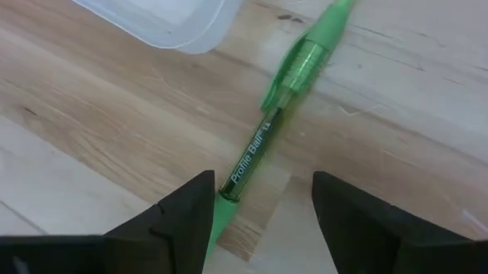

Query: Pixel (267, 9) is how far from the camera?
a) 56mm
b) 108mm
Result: b
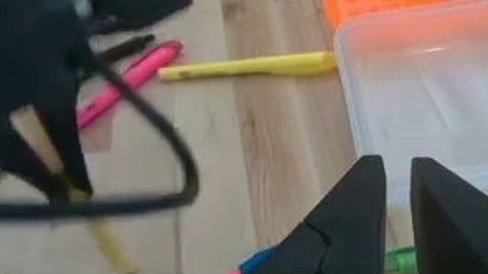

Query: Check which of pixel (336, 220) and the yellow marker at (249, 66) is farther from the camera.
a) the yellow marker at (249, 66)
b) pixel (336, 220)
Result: a
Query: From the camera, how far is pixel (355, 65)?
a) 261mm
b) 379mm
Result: b
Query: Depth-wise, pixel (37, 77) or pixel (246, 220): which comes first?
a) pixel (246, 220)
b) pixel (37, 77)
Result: b
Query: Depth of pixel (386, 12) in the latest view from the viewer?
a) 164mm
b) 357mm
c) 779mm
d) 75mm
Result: b
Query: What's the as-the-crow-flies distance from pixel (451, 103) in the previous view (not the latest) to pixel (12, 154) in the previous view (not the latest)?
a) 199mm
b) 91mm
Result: a
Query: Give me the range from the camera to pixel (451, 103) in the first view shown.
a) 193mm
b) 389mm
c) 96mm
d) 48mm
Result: c
